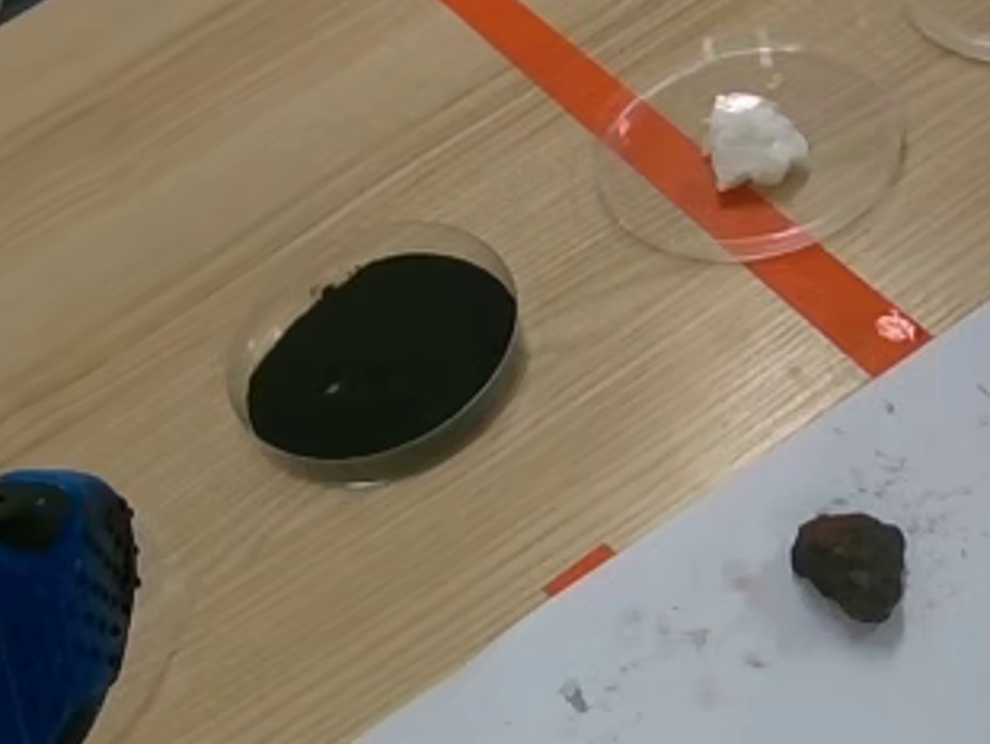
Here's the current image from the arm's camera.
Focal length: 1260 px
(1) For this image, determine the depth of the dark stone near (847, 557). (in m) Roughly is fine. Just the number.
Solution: 0.28
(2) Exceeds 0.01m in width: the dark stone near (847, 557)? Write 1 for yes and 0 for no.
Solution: 1
